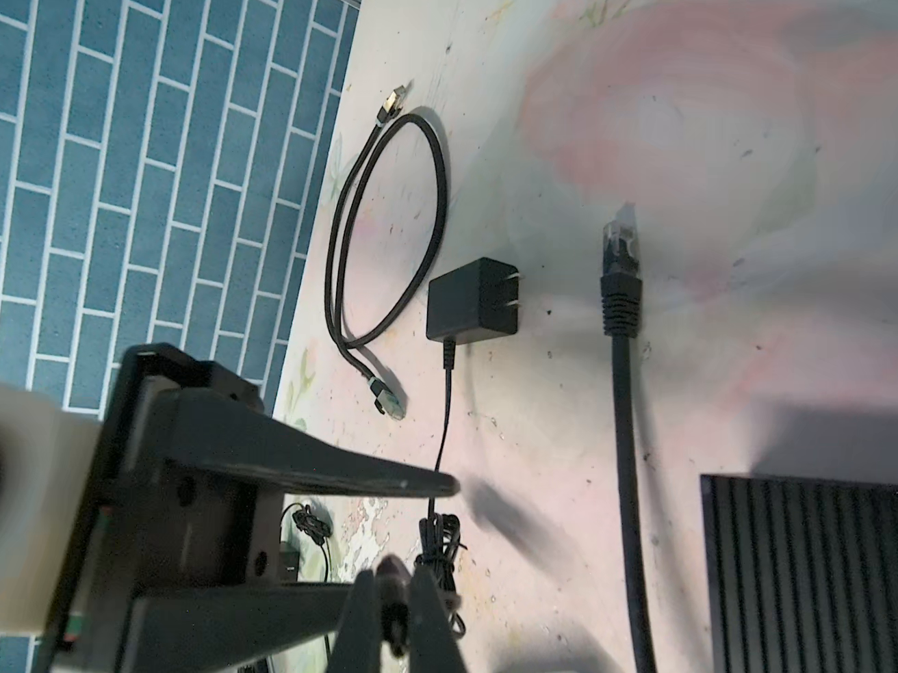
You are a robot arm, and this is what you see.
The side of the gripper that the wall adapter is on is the right.
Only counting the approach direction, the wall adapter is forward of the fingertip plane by 154 millimeters.
